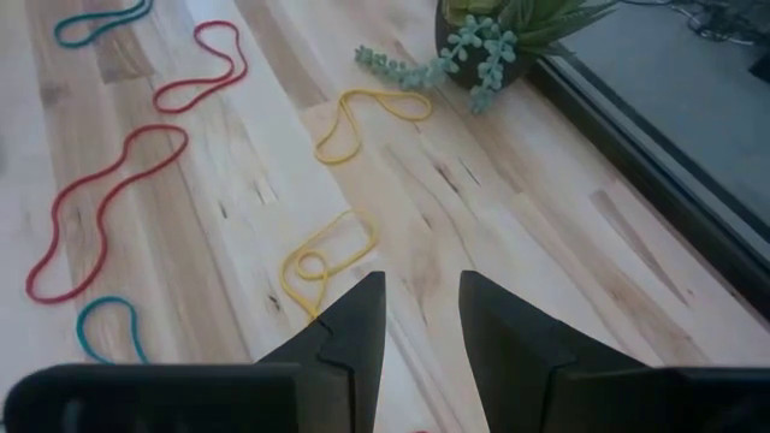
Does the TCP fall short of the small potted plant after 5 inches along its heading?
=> Yes.
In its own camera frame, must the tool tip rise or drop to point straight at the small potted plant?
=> Shift up.
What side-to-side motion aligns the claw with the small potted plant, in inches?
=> Something like 2.9 inches right.
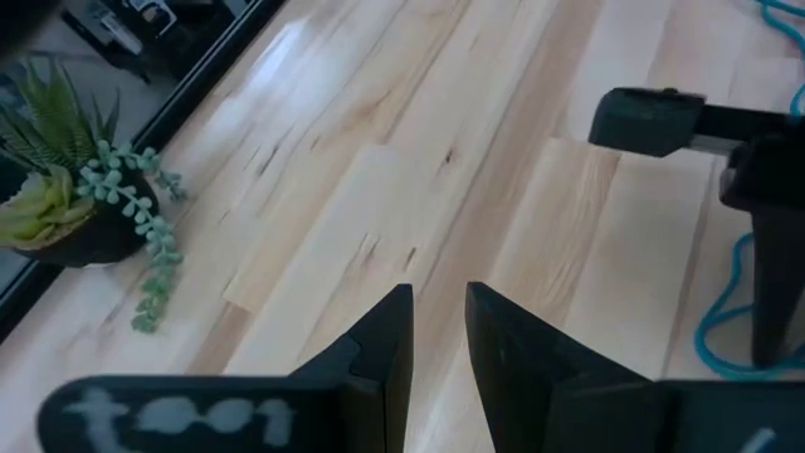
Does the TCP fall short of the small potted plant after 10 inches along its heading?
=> No.
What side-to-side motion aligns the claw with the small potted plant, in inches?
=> Something like 9.5 inches left.
